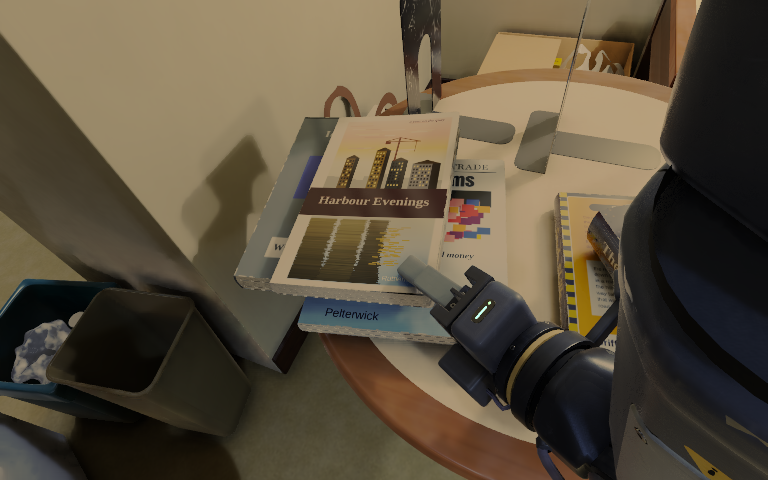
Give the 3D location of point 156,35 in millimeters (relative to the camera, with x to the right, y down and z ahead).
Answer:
(-250, -225, 467)

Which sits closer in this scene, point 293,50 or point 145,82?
point 145,82

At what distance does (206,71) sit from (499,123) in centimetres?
41.2

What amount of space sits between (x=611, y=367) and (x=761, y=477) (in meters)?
0.187

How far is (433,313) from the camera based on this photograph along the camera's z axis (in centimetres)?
29.2

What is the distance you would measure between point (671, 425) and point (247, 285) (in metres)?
0.430

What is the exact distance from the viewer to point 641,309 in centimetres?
7.2

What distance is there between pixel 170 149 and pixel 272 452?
24.18 inches

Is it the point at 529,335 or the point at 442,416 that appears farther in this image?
the point at 442,416

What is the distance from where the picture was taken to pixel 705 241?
7.4 cm

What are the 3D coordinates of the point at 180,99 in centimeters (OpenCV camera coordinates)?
(-24.7, -17.1, 51.5)

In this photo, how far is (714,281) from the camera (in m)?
0.069

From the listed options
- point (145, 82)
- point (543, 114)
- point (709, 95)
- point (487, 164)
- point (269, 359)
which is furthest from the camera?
point (269, 359)

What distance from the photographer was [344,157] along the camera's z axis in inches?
20.00

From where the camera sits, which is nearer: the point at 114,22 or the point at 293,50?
the point at 114,22

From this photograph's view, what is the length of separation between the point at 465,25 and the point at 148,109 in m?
1.048

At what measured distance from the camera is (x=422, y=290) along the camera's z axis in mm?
344

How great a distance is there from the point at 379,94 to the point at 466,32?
420 mm

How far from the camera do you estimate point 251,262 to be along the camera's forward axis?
1.494 feet

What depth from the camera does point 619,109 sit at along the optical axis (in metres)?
0.626

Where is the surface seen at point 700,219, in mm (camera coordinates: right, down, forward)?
(57, -4, 76)

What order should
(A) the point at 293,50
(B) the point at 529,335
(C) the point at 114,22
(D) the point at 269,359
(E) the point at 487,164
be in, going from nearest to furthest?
(B) the point at 529,335, (C) the point at 114,22, (E) the point at 487,164, (A) the point at 293,50, (D) the point at 269,359

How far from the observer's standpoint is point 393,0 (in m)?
1.010
